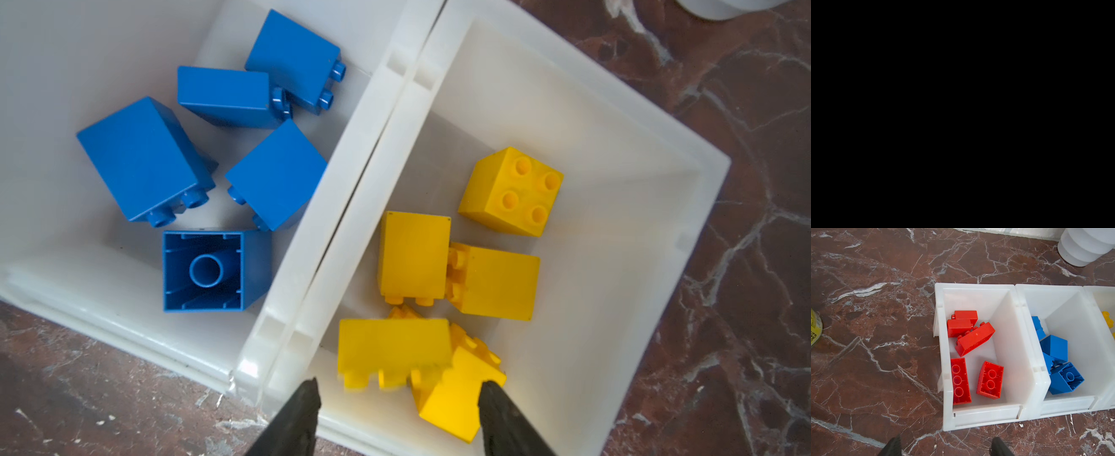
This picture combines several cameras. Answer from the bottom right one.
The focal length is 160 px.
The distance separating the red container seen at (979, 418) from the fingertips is 123 millimetres.
